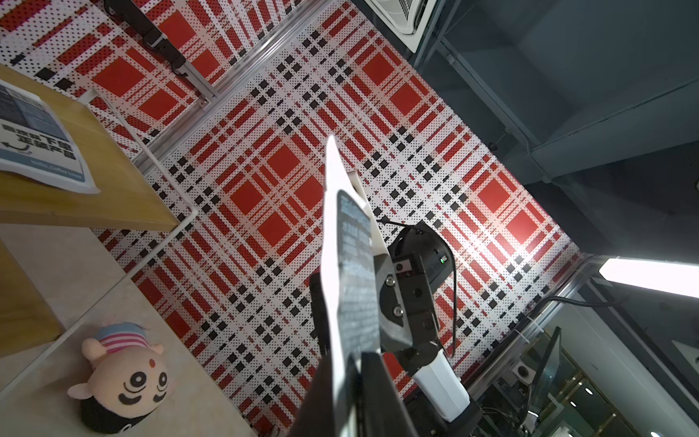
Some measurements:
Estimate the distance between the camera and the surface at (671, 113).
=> 1605 mm
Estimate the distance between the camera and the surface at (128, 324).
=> 505 mm
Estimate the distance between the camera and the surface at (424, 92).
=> 790 mm
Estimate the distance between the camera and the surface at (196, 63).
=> 651 mm
